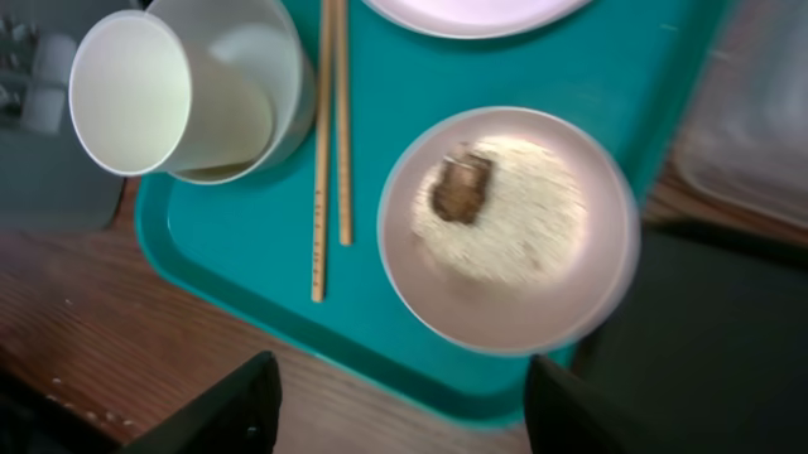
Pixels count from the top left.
Question: Suppose a robot drags the small dish at pixel (532, 317) a little to the right. Relative to the image, is that toward the centre or away from the centre?
[A] away from the centre
[B] toward the centre
Answer: [A] away from the centre

Question: To drag the small dish at pixel (532, 317) toward the middle of the image, which side of it do you hold, left or right?
[A] right
[B] left
Answer: [B] left

